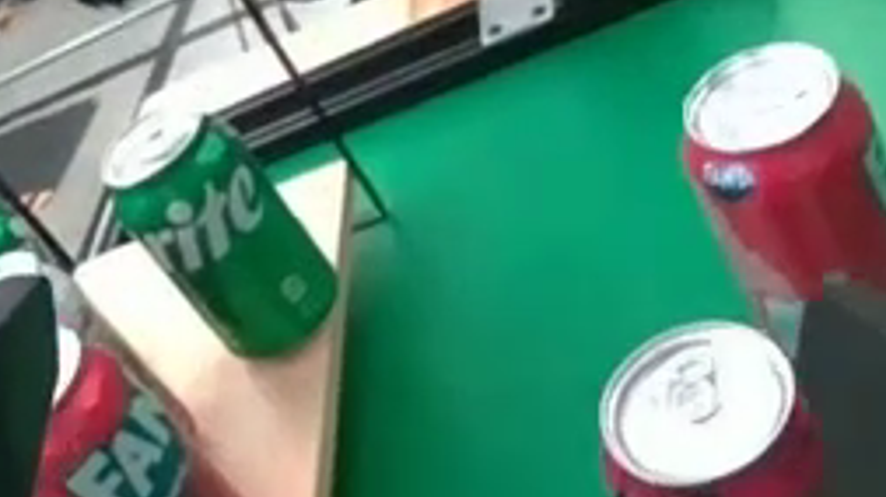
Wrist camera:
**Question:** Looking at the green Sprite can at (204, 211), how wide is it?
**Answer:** ~59 millimetres

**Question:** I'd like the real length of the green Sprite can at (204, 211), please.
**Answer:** ~129 millimetres

